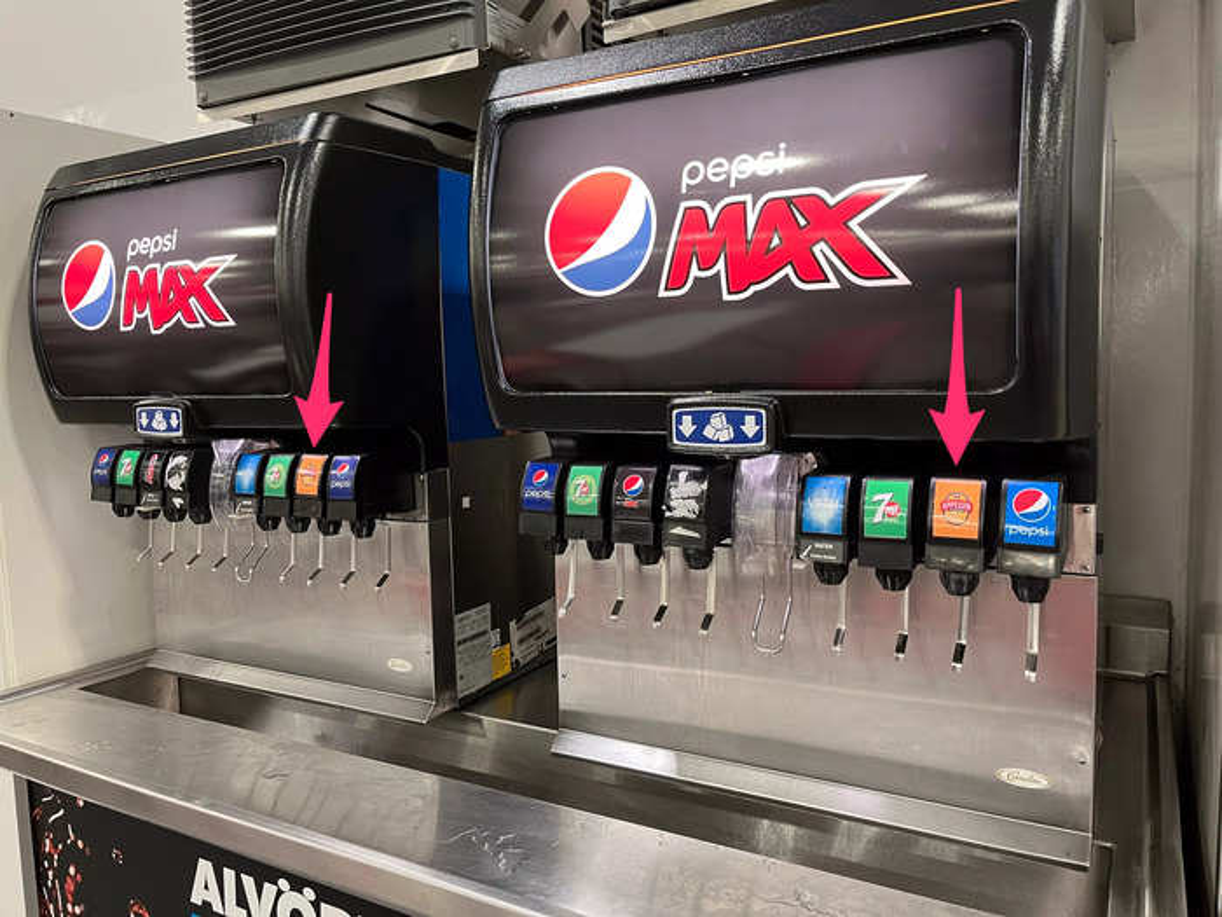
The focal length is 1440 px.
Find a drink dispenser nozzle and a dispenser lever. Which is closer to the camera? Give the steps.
Drink dispenser nozzle: at (1032, 551), depth ≈ 154.7 cm
Dispenser lever: at (618, 582), depth ≈ 191.5 cm
Comparison: 154.7 < 191.5
Answer: drink dispenser nozzle
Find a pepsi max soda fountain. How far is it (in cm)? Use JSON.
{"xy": [229, 425], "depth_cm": 208.3}
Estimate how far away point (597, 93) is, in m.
1.723
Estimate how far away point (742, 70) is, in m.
1.637
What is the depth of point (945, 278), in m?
1.534
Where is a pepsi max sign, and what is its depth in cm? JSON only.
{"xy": [763, 227], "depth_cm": 162.4}
